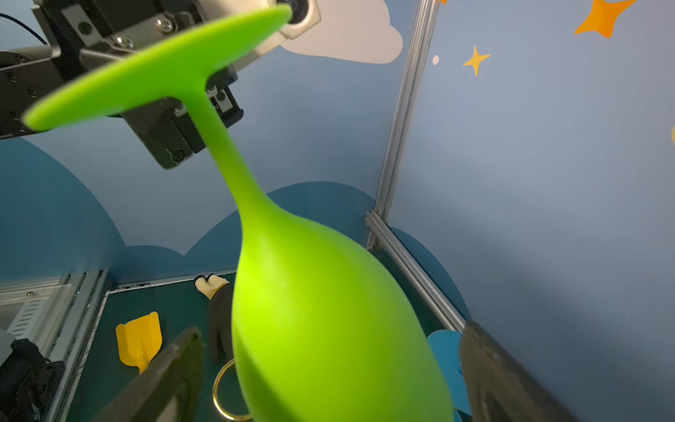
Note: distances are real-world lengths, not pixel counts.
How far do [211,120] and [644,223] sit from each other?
0.527 metres

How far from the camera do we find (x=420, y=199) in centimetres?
77.7

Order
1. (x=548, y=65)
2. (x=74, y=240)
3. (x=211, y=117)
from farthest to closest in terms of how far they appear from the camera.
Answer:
(x=74, y=240), (x=548, y=65), (x=211, y=117)

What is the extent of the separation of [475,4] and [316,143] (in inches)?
17.47

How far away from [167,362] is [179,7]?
0.170 m

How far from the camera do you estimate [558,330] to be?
1.674 ft

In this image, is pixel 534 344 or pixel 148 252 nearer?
pixel 534 344

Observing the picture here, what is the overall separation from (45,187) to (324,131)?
0.607 meters

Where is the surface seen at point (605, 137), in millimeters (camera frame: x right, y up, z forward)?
(371, 97, 413)

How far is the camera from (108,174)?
60.5 centimetres

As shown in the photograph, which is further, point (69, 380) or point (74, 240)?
point (74, 240)

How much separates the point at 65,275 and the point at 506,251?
96.0 cm

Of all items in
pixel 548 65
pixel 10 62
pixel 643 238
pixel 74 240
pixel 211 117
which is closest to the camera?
pixel 211 117

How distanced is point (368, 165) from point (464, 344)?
769 mm

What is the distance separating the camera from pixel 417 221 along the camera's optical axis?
0.802 m

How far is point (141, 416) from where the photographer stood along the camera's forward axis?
0.244 feet

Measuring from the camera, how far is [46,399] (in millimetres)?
478

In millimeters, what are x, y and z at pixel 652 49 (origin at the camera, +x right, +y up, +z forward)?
(388, 187, 356)

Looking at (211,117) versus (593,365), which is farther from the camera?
(593,365)

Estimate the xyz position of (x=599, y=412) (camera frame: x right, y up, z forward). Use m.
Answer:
(0.374, -0.266, 0.475)

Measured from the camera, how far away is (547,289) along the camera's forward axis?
0.517 m

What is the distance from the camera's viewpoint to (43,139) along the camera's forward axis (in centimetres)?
53.0

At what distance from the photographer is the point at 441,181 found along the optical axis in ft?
2.312
